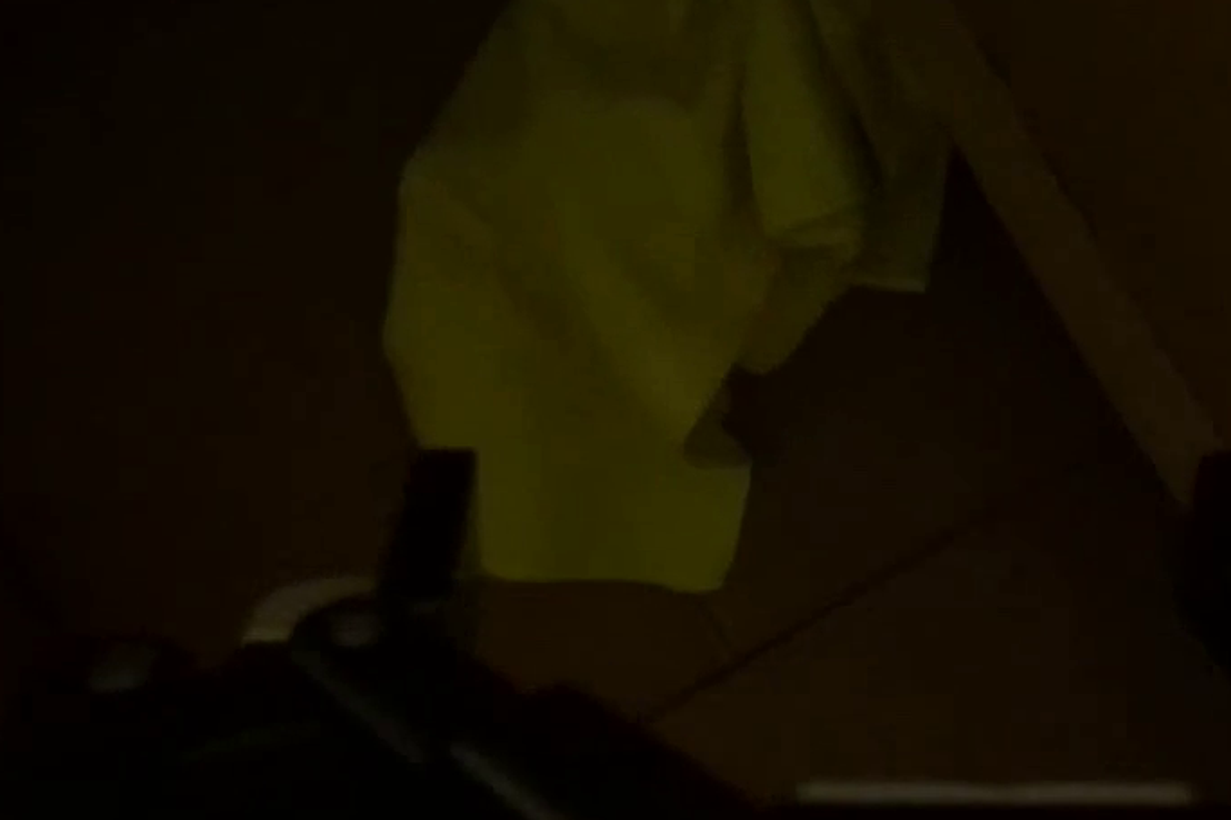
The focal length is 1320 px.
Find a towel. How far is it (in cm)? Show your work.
Pixel: (598, 250)
Endpoints: (446, 105), (798, 342)
Size in the image = √((798 − 446)² + (342 − 105)²) = 424 px
Physical size ≈ 12.1 cm
Depth = focal length × physical size / size in the image = 1320 × 12.1 / 424 = 37.7 cm
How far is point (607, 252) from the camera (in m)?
0.359
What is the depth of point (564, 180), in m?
0.358
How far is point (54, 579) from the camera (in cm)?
42.8
